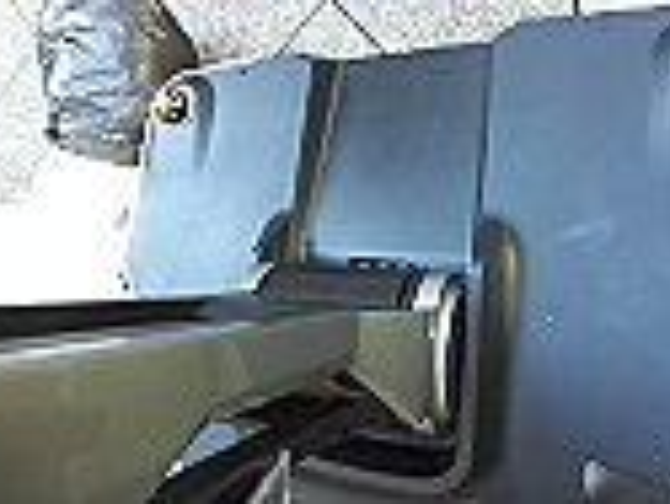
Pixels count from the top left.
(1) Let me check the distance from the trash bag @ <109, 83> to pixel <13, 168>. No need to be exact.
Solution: 51 cm
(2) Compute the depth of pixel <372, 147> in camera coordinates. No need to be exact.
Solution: 54 cm
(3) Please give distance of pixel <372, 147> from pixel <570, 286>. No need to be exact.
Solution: 27 cm
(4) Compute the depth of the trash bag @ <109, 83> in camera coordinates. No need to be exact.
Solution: 76 cm
